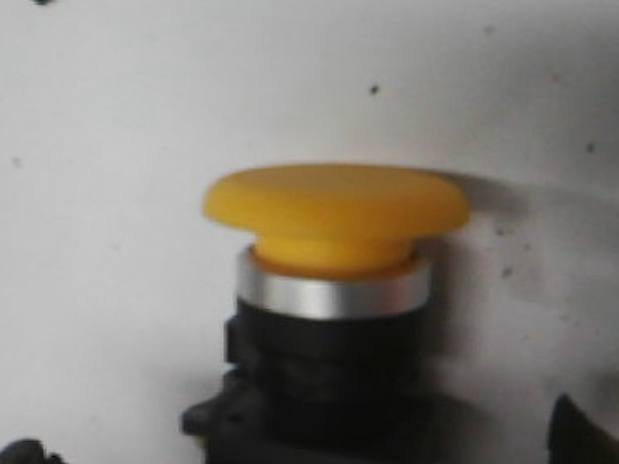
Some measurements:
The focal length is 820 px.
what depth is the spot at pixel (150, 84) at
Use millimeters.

144

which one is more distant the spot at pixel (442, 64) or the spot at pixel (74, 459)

spot at pixel (74, 459)

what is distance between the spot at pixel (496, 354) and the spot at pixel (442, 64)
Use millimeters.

48

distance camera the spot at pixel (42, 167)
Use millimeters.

151

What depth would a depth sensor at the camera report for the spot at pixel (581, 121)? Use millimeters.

128

